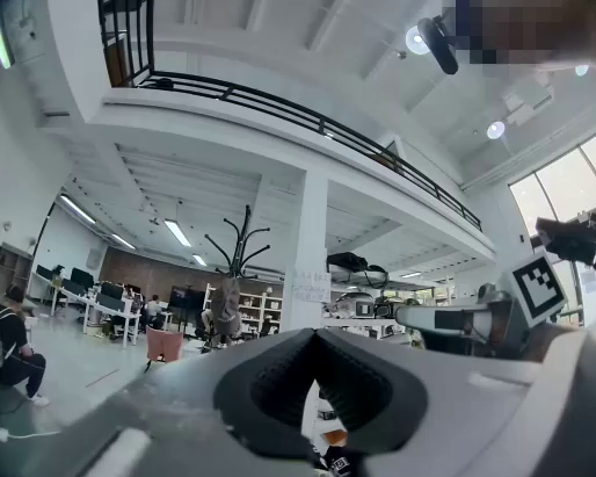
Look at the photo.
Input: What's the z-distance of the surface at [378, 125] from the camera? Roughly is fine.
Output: Its depth is about 307cm.
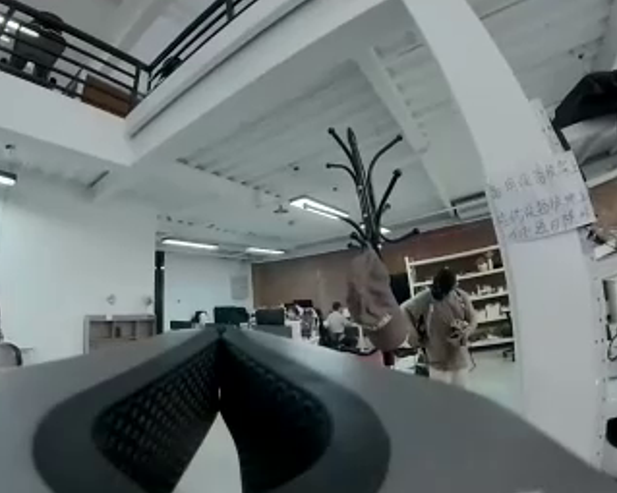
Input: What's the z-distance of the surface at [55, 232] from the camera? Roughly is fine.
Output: Its depth is about 237cm.
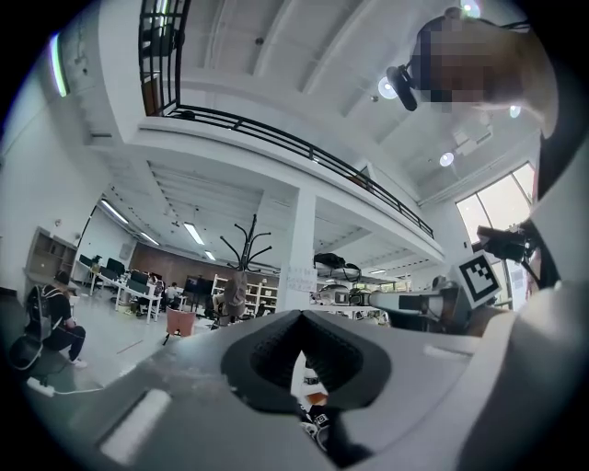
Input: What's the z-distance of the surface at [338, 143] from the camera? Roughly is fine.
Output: Its depth is about 308cm.
